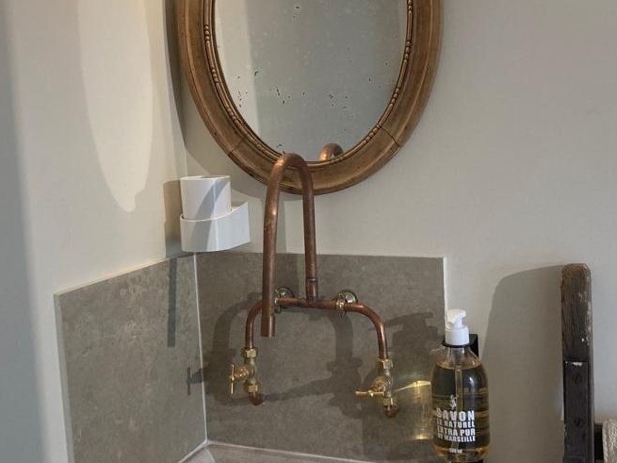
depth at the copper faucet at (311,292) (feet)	4.8
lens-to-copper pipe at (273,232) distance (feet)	4.5
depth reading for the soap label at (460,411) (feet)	4.5
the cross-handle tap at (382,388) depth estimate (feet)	4.6
